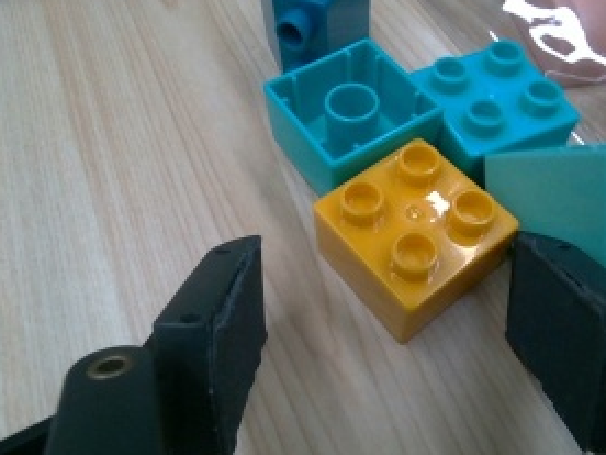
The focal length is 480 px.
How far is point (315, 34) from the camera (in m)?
0.12
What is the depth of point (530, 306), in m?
0.08
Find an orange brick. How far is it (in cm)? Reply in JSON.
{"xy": [416, 229], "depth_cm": 9.9}
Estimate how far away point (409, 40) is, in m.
0.16
